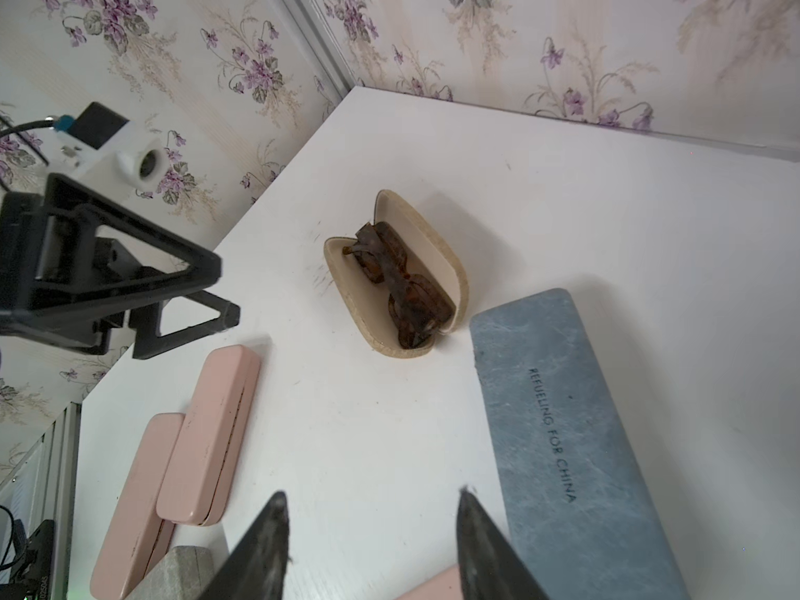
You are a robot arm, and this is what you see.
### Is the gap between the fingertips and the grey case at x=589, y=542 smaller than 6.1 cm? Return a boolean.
false

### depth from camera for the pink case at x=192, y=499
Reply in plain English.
It's roughly 31.8 cm from the lens.

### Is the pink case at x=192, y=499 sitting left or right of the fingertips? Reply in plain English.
Should be left.

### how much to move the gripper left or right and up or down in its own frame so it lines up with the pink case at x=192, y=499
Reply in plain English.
Move 15.5 cm to the left and 19.6 cm down.

